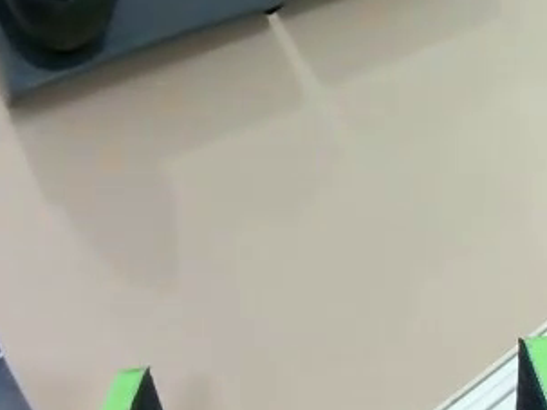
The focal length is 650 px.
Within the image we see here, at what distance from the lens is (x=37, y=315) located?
0.441 meters

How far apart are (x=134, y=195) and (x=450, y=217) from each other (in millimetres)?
256

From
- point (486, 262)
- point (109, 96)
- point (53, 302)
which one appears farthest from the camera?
point (486, 262)

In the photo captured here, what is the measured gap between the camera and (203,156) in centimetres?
49.6

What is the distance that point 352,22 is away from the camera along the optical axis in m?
0.555

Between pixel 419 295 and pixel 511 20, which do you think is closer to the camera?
pixel 419 295

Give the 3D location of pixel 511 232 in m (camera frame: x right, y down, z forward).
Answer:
(0.206, 0.024, 0.543)

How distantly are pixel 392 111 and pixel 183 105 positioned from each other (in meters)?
0.176

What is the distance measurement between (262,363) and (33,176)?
0.217 metres

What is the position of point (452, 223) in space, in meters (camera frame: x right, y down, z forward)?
(0.148, 0.016, 0.532)

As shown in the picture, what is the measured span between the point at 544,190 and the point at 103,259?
38.5 centimetres

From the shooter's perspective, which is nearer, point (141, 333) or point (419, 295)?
point (141, 333)

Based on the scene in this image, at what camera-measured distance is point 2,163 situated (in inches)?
18.08

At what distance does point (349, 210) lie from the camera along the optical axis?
0.513 m

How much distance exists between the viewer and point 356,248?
0.507m

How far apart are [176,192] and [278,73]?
0.131 m

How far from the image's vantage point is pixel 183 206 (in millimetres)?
484

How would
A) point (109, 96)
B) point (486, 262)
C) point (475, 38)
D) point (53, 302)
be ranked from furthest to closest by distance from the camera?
1. point (475, 38)
2. point (486, 262)
3. point (109, 96)
4. point (53, 302)

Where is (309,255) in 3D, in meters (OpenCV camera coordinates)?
(0.027, 0.039, 0.497)

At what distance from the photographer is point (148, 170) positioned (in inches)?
19.04

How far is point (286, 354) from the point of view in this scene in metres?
0.475

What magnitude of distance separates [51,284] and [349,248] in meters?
0.226
